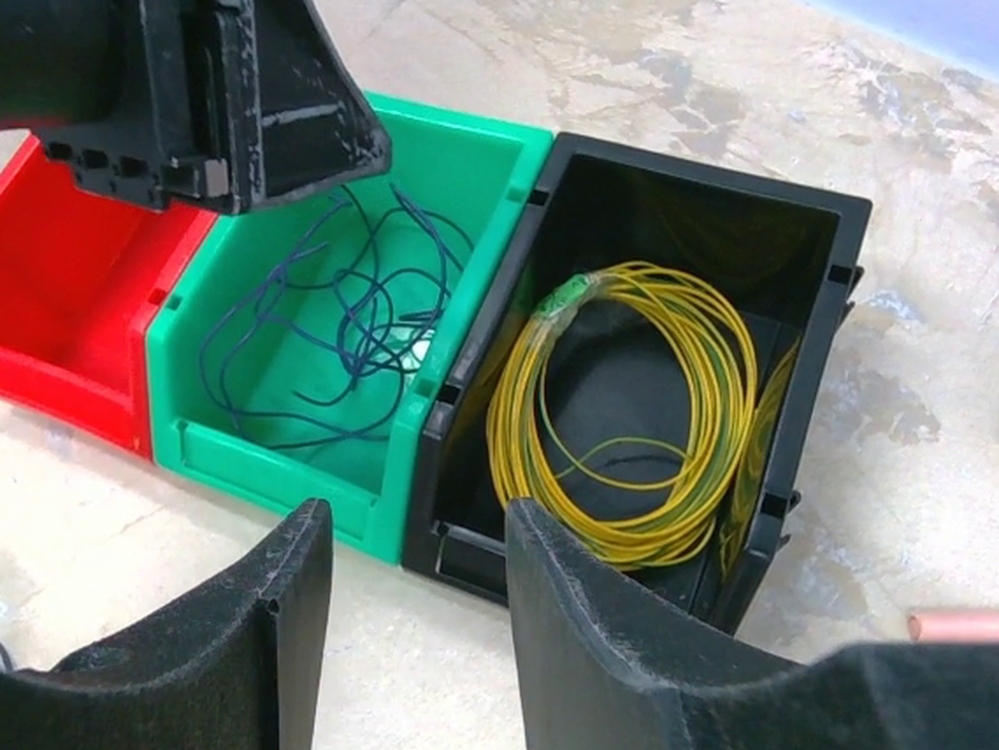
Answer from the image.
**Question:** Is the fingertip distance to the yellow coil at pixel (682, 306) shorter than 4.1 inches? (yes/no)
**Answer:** No

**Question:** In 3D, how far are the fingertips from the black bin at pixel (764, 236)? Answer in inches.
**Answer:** Approx. 8.7 inches

